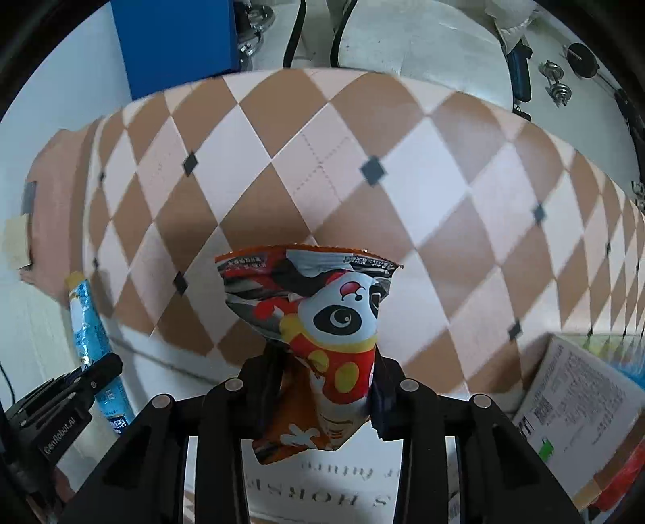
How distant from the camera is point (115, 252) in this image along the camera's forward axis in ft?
0.505

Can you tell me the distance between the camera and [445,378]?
0.476ft

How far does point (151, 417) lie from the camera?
0.055 meters

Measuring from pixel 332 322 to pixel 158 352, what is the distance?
0.167 meters

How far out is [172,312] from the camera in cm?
15.6

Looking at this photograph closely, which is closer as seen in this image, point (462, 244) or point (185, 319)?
point (462, 244)

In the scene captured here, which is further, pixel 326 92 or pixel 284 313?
pixel 326 92

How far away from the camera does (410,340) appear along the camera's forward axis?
0.143 m

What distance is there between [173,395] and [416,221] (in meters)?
0.231

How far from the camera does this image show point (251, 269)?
0.289ft

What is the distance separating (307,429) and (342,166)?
129 millimetres

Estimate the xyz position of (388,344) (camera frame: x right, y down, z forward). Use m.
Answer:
(0.042, 0.043, 0.145)

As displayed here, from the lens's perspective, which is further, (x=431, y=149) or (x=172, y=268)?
(x=172, y=268)

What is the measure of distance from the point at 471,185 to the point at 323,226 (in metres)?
0.093

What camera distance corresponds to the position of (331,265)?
8.5 cm

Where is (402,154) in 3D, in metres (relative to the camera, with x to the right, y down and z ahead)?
(0.047, -0.068, 0.125)

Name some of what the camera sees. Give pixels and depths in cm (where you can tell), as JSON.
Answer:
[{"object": "white cushion", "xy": [419, 36]}, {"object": "blue panel", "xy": [177, 44]}, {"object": "orange snack bag", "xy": [322, 322], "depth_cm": 7.9}, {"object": "cardboard box", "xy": [572, 407]}, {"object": "sachet", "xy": [86, 318]}]

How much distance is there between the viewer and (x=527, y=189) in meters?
0.118
